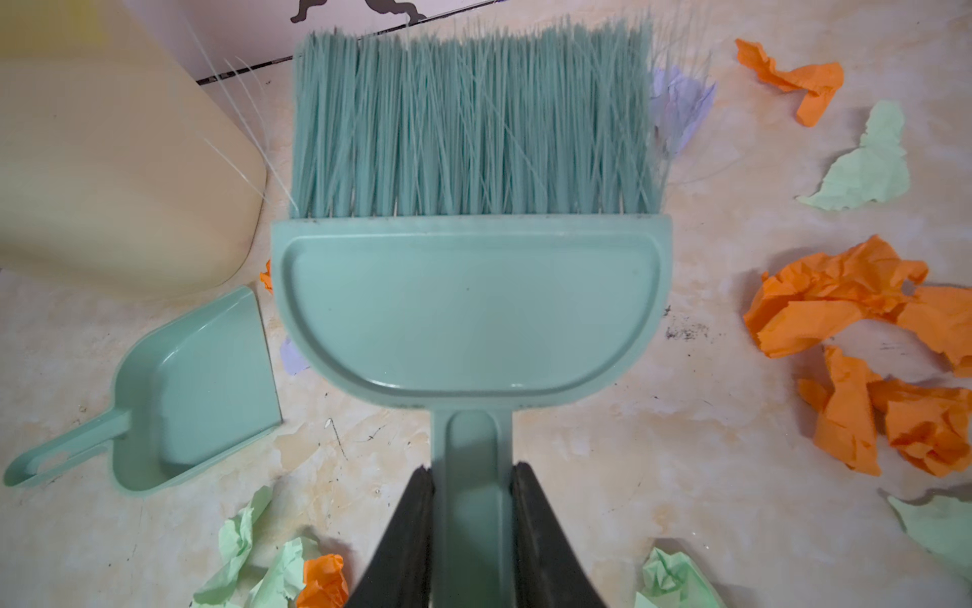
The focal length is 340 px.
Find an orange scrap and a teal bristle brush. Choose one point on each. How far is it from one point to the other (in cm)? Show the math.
Orange scrap: pixel (815, 79), depth ≈ 24.8 cm
Teal bristle brush: pixel (474, 239), depth ≈ 10.3 cm
Gap across the image ≈ 28.2 cm
Depth gap = 24.8 - 10.3 = 14.5 cm
Distance = √(gap across the image² + depth gap²) = √(28.2² + 14.5²) = 31.7 cm
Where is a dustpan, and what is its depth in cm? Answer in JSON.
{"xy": [194, 393], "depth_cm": 31.4}
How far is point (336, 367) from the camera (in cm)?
10.1
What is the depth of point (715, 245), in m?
0.24
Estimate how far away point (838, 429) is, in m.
0.17
